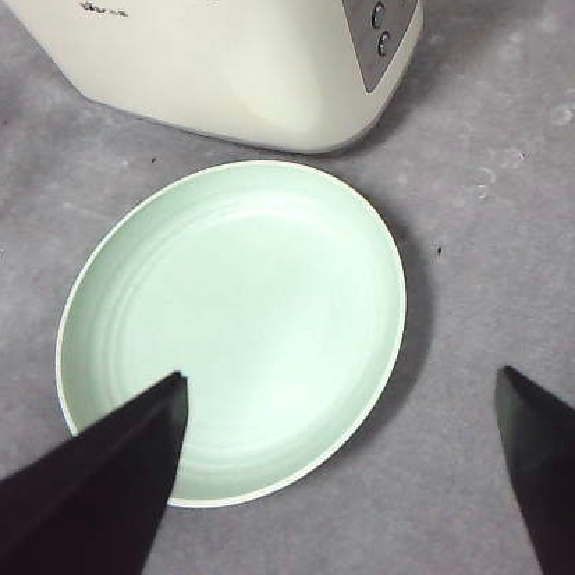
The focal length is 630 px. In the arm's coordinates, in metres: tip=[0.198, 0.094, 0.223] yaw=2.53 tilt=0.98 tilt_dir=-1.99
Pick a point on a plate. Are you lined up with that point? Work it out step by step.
Plate: at (254, 279)
Spot straight below the gripper: (456, 543)
Offset right in the picture ≈ -0.105 m
Offset up in the picture ≈ 0.143 m
Picture right, in the arm's axes = (cos(yaw), sin(yaw)) = (cos(2.53), sin(2.53)) = (-0.819, 0.574)
Picture up, in the arm's axes = (-sin(yaw), cos(yaw)) = (-0.574, -0.819)
Move = offset right × picture right + offset up × picture up = -0.105 × (-0.819, 0.574) + 0.143 × (-0.574, -0.819) = (0.004, -0.177) m
Target = tip + move = (0.198, 0.094) + (0.004, -0.177) = (0.202, -0.083) m
Distance to move = √(0.004² + (-0.177)²) = 0.177 m
Lined up (within 0.02 m)? 0.177 ≥ 0.02, so no
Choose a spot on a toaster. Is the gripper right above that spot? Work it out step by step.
Toaster: at (261, 25)
Spot straight below the gripper: (456, 543)
Offset right in the picture ≈ -0.059 m
Offset up in the picture ≈ 0.210 m
Picture right, in the arm's axes = (cos(yaw), sin(yaw)) = (cos(2.53), sin(2.53)) = (-0.819, 0.574)
Picture up, in the arm's axes = (-sin(yaw), cos(yaw)) = (-0.574, -0.819)
Move = offset right × picture right + offset up × picture up = -0.059 × (-0.819, 0.574) + 0.210 × (-0.574, -0.819) = (-0.072, -0.206) m
Target = tip + move = (0.198, 0.094) + (-0.072, -0.206) = (0.126, -0.112) m
Distance to move = √((-0.072)² + (-0.206)²) = 0.218 m
Lined up (within 0.02 m)? 0.218 ≥ 0.02, so no
